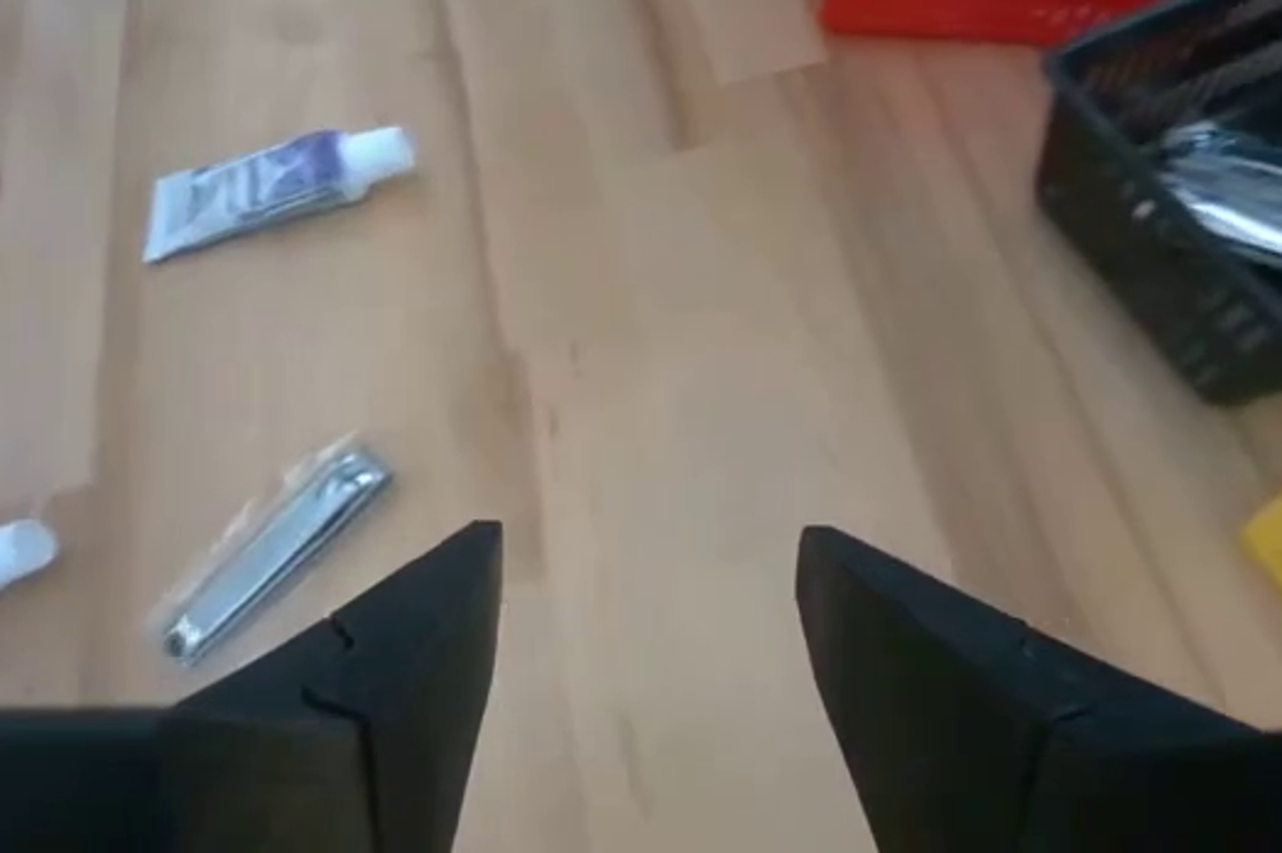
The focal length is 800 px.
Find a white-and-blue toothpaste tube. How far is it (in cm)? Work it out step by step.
Pixel: (312, 175)
Edge pixels: (151, 221), (409, 145)
Size in the image = √((409 - 151)² + (221 - 145)²) = 269 px
Real size ≈ 9.8 cm
Distance from the camera = focal length · real size / size in the image = 800 · 9.8 / 269 = 29.1 cm
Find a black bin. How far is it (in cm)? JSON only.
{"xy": [1248, 55], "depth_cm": 24.5}
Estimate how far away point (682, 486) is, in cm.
23.2
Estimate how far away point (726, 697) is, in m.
0.209
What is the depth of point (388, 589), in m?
0.081
